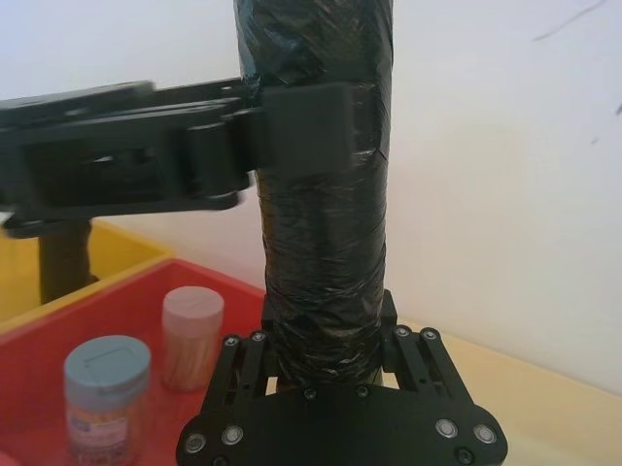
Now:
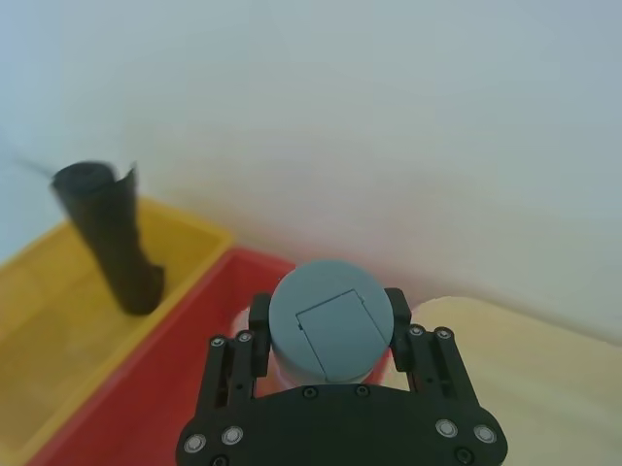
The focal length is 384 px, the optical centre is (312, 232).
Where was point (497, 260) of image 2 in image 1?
[391, 273]
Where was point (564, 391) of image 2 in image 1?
hidden
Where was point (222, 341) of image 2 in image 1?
on the gripper
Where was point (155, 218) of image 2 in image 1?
[104, 233]
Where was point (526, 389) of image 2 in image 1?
hidden
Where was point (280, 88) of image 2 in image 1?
hidden
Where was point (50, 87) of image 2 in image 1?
hidden
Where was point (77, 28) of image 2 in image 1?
[88, 74]
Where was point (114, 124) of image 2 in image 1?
hidden
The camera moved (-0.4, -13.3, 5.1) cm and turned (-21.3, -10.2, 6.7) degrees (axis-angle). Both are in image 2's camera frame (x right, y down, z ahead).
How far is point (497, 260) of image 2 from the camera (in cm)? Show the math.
In image 1: (391, 273)
Lens distortion: small
Corrected for the turn = (391, 273) rotated by (21.3, 10.2, -6.7) degrees = (467, 111)
Shift in y = 111 - 260 = -149 px
Pixels from centre = 111 - 232 = -121 px
Depth = (focal length × move down - pixels from centre × move ahead) / shift = (384 × (-13.3) - (-121) × 5.1) / (-149) = (-5107.2 - (-617.1)) / (-149) = -4490.1 / (-149) = 30.1 cm
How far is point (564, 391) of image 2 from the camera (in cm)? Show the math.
In image 1: hidden, so can't triangulate
Depth ≈ 31.8 cm
